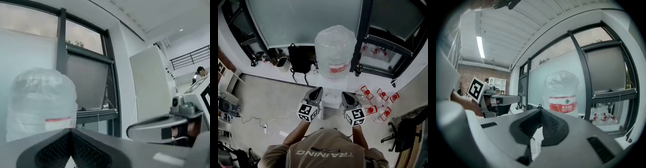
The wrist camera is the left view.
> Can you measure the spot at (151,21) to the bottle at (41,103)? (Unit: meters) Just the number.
2.8
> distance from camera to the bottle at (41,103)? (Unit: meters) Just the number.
0.2
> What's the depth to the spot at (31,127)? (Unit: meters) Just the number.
0.2
